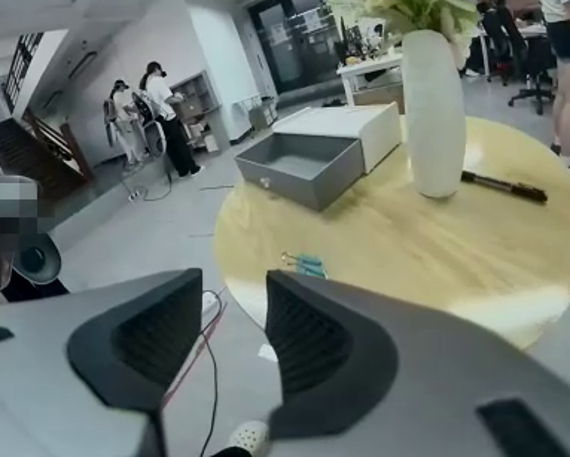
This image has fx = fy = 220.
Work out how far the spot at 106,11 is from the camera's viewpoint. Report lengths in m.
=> From where the picture was taken, the spot at 106,11 is about 1.54m away.
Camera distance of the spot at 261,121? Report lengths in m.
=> The camera is separated from the spot at 261,121 by 3.55m.
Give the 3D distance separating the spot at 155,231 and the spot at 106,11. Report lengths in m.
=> The spot at 106,11 lies at a distance from the spot at 155,231 of about 3.37m.
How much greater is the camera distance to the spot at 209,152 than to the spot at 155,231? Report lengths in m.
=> The depth offset of the spot at 209,152 relative to the spot at 155,231 is 1.56m.
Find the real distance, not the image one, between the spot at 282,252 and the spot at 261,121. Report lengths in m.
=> Going straight from the spot at 282,252 to the spot at 261,121 covers 3.77m.
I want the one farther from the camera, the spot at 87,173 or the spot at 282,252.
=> Of the two, the spot at 87,173 and the spot at 282,252, the farther is the spot at 87,173.
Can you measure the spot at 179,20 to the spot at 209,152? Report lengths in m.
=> The 3D distance between the spot at 179,20 and the spot at 209,152 comes to 2.20m.
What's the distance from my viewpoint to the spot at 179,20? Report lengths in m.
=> The camera's distance to the spot at 179,20 comes out to 2.09m.
